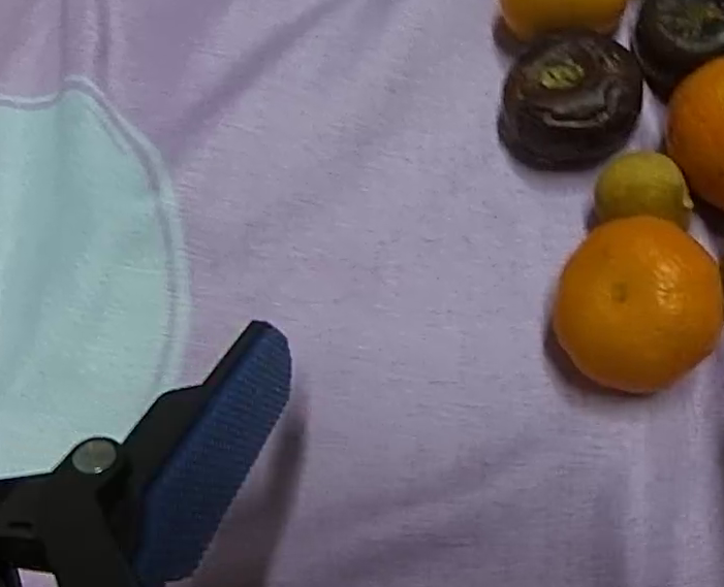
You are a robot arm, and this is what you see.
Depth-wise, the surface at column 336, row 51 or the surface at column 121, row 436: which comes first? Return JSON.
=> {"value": "surface at column 121, row 436"}
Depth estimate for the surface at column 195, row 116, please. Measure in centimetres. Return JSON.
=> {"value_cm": 19.1}
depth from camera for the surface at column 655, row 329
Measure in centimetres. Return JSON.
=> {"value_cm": 11.8}
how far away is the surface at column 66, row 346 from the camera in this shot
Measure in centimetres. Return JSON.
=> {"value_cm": 16.5}
